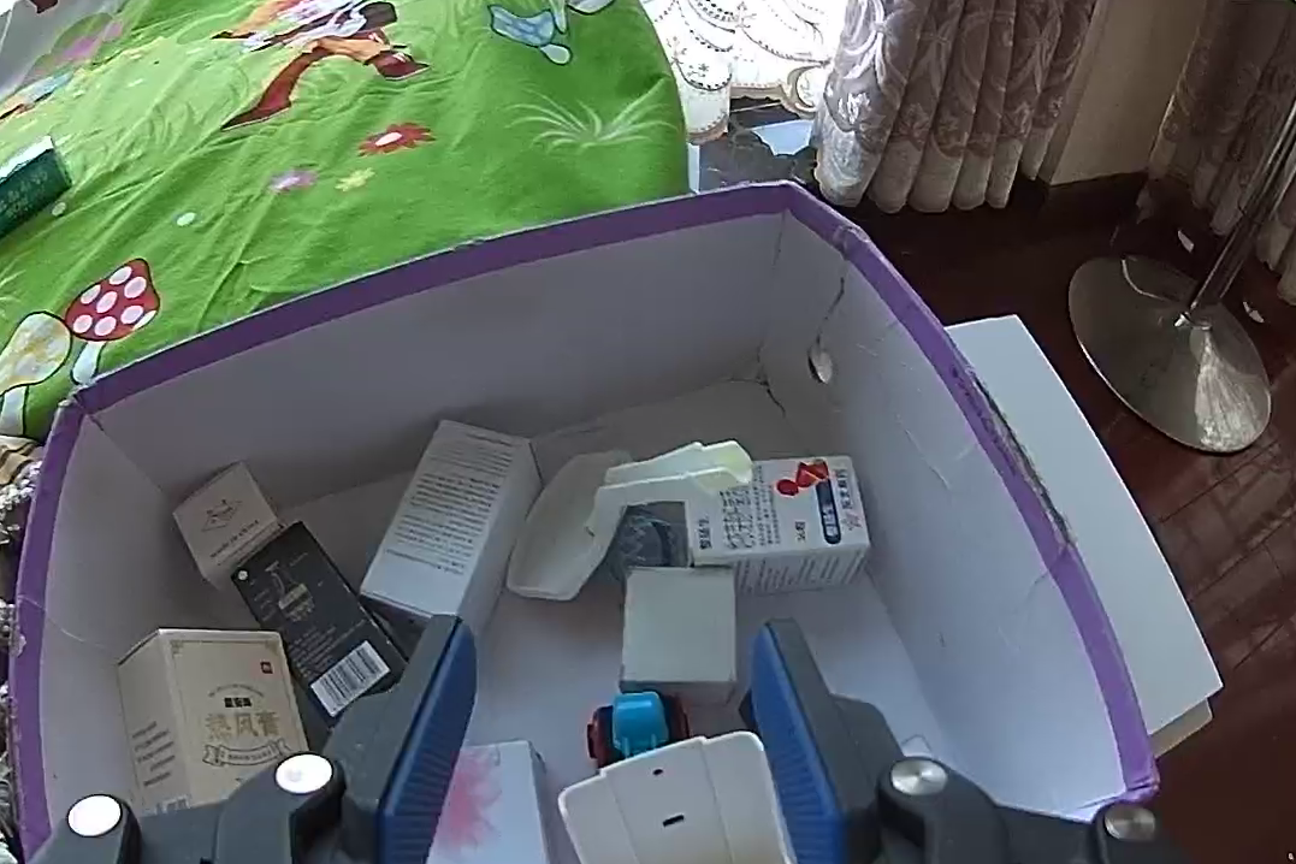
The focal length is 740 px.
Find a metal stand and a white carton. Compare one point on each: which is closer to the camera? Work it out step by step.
Metal stand: pixel (1161, 341), depth ≈ 96.3 cm
White carton: pixel (454, 531), depth ≈ 27.6 cm
Depths: 27.6 < 96.3
Closer to the camera: white carton
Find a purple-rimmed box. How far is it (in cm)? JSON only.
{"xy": [747, 313], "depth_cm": 31.6}
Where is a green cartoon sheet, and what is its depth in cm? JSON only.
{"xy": [306, 90], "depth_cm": 36.0}
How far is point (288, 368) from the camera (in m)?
0.260
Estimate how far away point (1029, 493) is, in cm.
18.7
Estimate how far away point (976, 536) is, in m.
0.215
